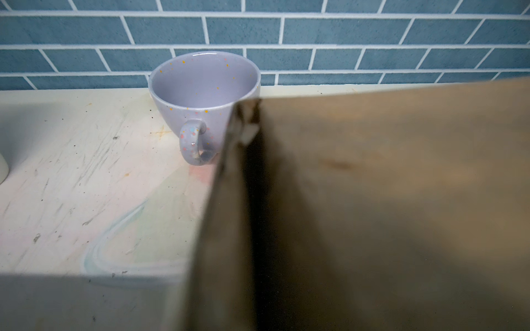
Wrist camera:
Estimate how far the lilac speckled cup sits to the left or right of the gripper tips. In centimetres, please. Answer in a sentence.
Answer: The arm's lateral step to align the jaws with the lilac speckled cup is 7.8 cm left.
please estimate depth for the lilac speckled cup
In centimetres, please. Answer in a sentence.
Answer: In this image, the depth of the lilac speckled cup is roughly 25.1 cm.
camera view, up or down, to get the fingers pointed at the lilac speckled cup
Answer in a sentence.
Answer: To be aimed dead at the lilac speckled cup, I should move in my camera view up.
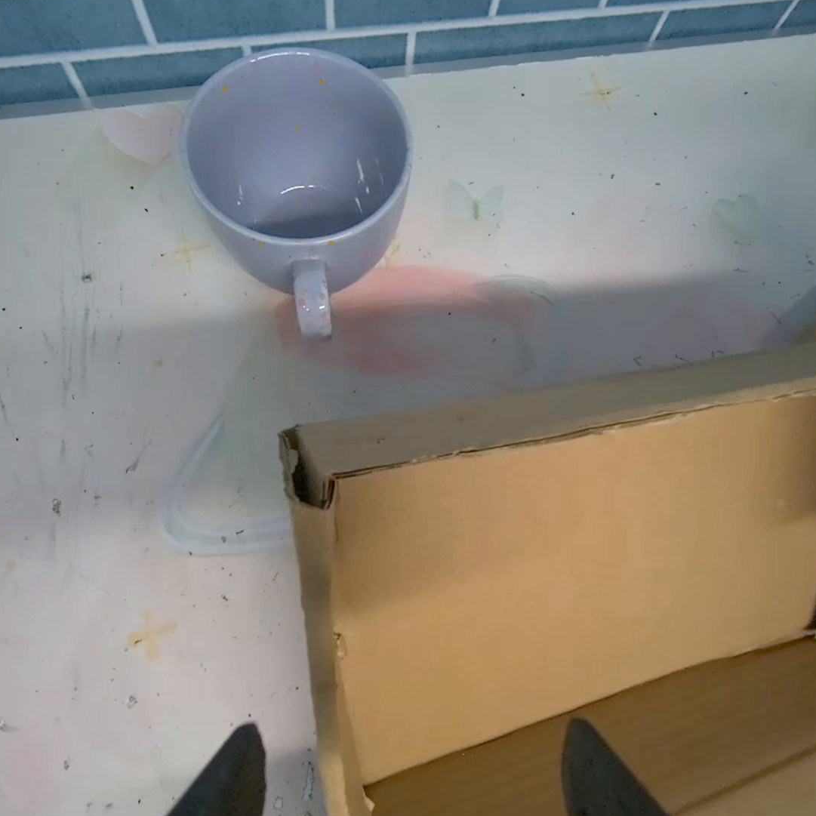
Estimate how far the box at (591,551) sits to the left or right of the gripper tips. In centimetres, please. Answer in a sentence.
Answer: The arm's lateral step to align the jaws with the box at (591,551) is 8.4 cm right.
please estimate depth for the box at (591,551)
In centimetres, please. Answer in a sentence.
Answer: In this image, the depth of the box at (591,551) is roughly 22.6 cm.
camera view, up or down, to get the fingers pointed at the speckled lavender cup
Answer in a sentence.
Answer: To be aimed dead at the speckled lavender cup, I should move in my camera view up.
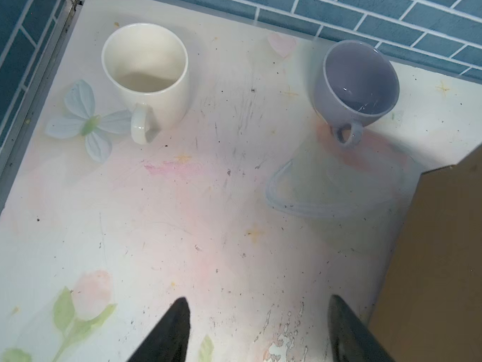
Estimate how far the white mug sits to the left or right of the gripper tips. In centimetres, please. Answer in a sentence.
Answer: The arm's lateral step to align the jaws with the white mug is 13.0 cm left.
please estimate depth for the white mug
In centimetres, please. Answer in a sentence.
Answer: In this image, the depth of the white mug is roughly 28.4 cm.
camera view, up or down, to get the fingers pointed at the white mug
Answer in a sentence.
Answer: To be aimed dead at the white mug, I should move in my camera view up.
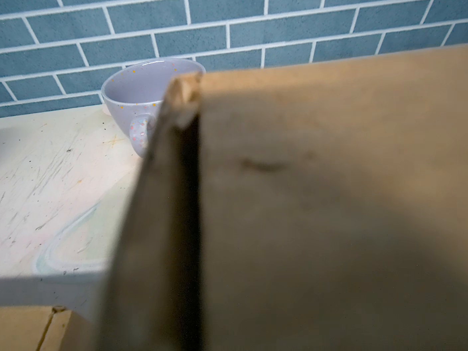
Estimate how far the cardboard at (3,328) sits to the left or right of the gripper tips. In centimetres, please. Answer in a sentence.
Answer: The arm's lateral step to align the jaws with the cardboard at (3,328) is 10.7 cm left.
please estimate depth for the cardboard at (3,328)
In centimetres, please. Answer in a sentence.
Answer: In this image, the depth of the cardboard at (3,328) is roughly 11.3 cm.
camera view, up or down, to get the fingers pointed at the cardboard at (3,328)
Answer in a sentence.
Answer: To be aimed dead at the cardboard at (3,328), I should move in my camera view down.
